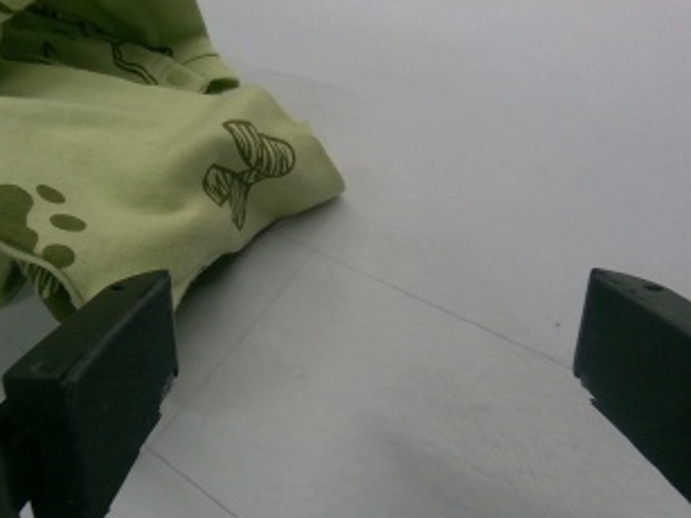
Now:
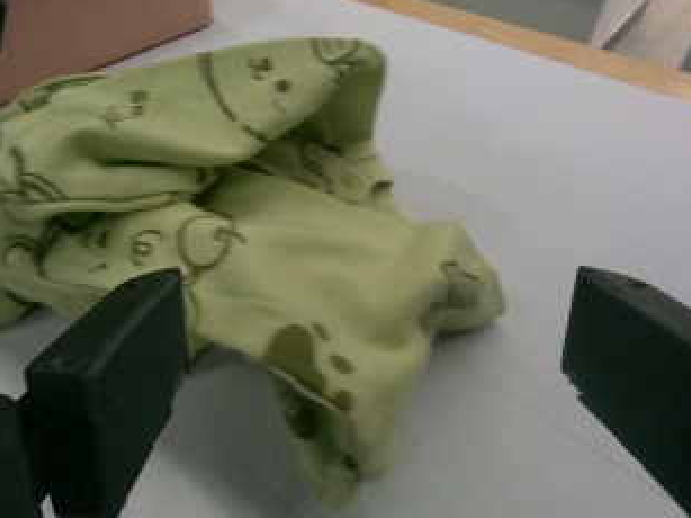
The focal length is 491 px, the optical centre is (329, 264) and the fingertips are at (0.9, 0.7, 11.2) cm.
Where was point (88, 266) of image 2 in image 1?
out of view
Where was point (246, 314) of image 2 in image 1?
out of view
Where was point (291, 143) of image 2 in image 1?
[98, 41]
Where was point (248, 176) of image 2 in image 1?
[23, 68]
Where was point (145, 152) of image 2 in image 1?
out of view
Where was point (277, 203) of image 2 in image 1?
[54, 91]
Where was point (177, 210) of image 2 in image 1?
out of view
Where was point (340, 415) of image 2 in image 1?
[58, 273]
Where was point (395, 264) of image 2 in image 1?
[176, 131]
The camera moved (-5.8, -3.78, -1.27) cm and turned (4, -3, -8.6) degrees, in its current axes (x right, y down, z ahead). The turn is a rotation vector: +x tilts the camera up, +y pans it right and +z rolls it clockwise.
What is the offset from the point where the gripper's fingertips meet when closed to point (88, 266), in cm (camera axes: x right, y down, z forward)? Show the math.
Match in image 1: out of view, so can't triangulate
Depth ≈ 15.4 cm
Right of the camera = (x - centre x) * depth / focal length = (88 - 329) * 15.4 / 491 = -7.6 cm
Down from the camera = (y - centre y) * depth / focal length = (266 - 264) * 15.4 / 491 = 0.1 cm
Offset = (right, down, depth) - fingertips = (-7.6, 0.1, 15.4) - (0.9, 0.7, 11.2) = (-8.5, -0.6, 4.2) cm
Between the fingers? no
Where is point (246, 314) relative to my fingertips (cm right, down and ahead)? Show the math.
Match in image 1: out of view, so can't triangulate
Depth ≈ 13.5 cm
Right of the camera = (x - centre x) * depth / focal length = (246 - 329) * 13.5 / 491 = -2.3 cm
Down from the camera = (y - centre y) * depth / focal length = (314 - 264) * 13.5 / 491 = 1.4 cm
Offset = (right, down, depth) - fingertips = (-2.3, 1.4, 13.5) - (0.9, 0.7, 11.2) = (-3.2, 0.7, 2.3) cm
Between the fingers? no
